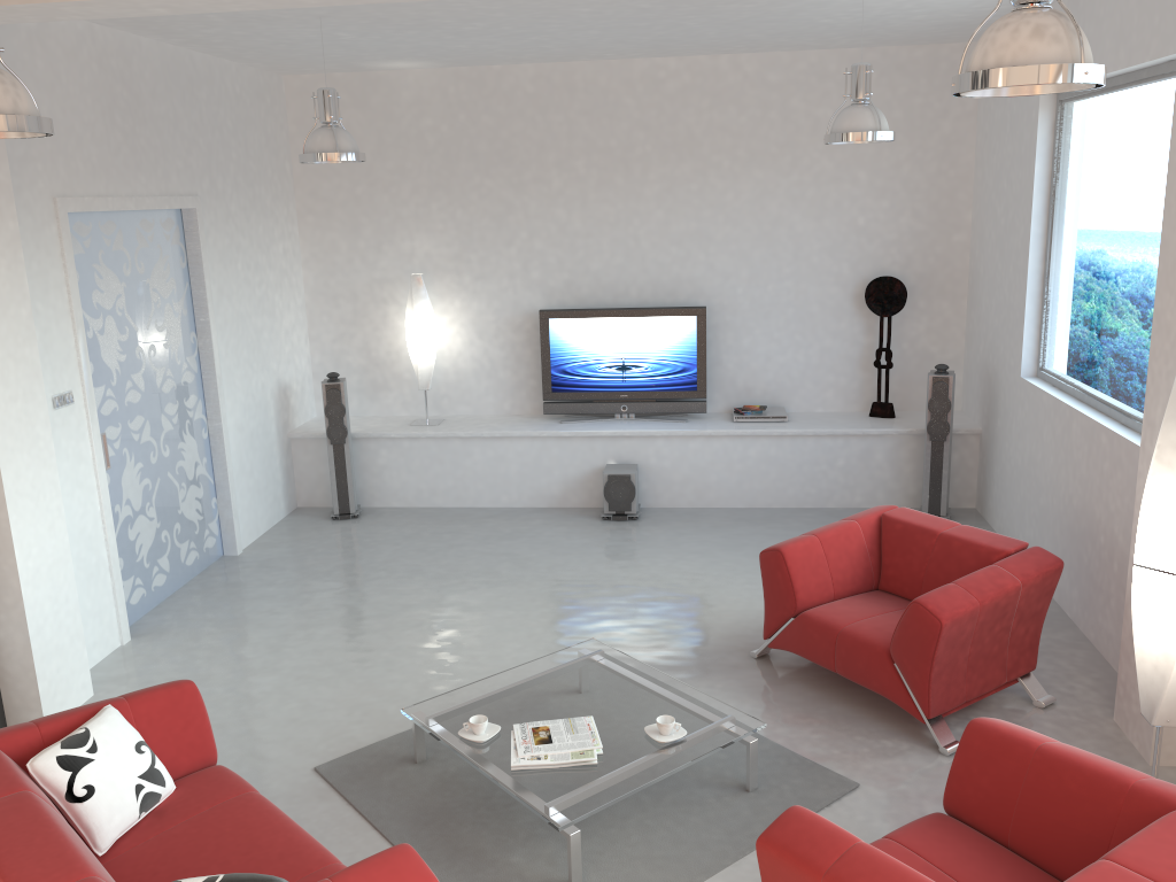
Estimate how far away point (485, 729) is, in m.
4.220
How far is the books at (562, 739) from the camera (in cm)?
415.6
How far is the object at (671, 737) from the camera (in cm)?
420.4
